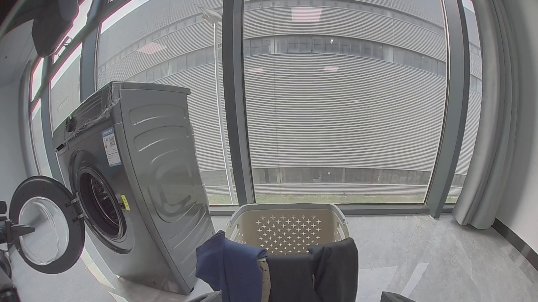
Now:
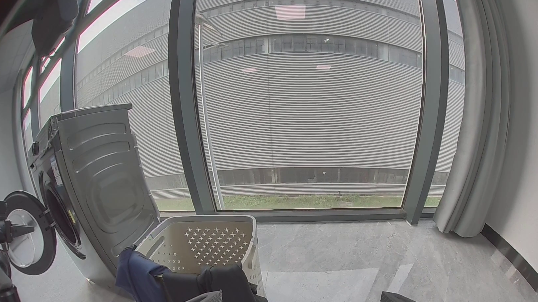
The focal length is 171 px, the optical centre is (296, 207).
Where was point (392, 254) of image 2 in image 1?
[424, 242]
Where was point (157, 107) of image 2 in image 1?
[200, 99]
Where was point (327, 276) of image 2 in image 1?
[377, 261]
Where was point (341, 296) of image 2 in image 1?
[393, 276]
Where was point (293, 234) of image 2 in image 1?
hidden
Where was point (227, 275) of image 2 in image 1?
[345, 249]
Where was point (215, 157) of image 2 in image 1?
[260, 152]
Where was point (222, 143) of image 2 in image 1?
[268, 138]
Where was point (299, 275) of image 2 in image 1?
hidden
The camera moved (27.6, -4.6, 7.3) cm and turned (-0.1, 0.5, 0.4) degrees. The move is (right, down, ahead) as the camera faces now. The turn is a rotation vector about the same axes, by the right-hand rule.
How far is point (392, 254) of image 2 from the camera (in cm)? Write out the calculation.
Same point in image 1: (424, 242)
Lens distortion: too large to triangulate
Depth ≈ 86.7 cm
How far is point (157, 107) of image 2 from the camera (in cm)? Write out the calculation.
Same point in image 1: (200, 99)
Lens distortion: too large to triangulate
Depth ≈ 84.2 cm
